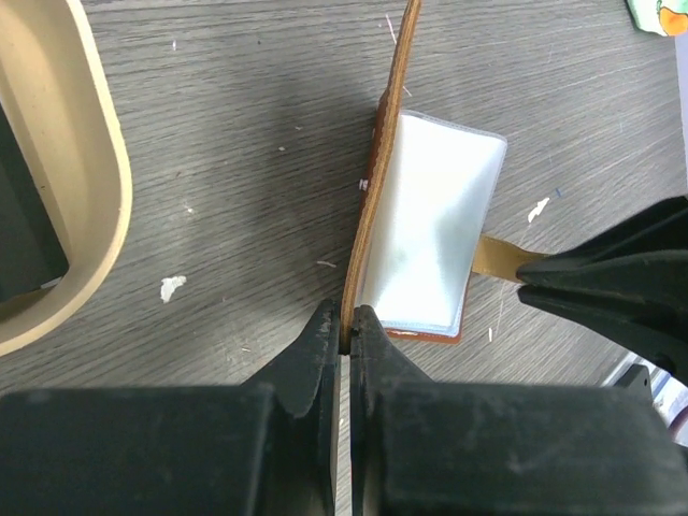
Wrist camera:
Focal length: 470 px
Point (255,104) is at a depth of 17.7 cm.
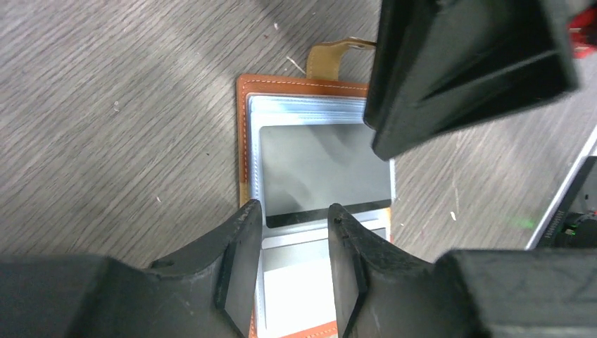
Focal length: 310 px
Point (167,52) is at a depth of 14.8 cm.
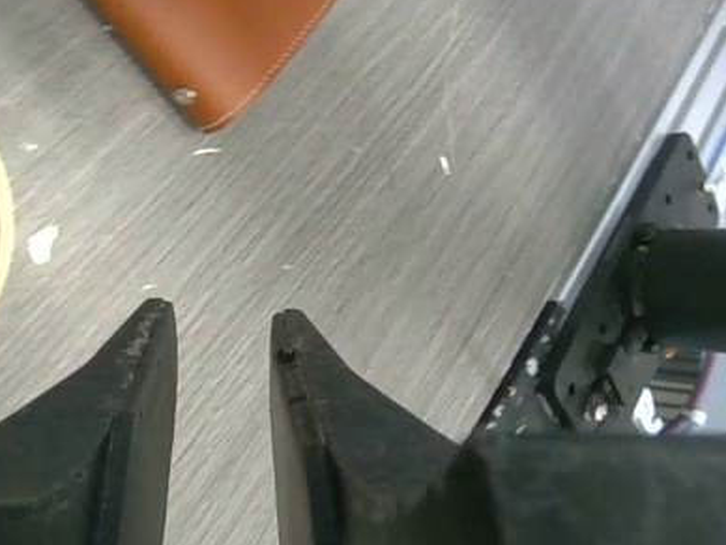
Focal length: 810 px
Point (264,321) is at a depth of 27.8 cm.
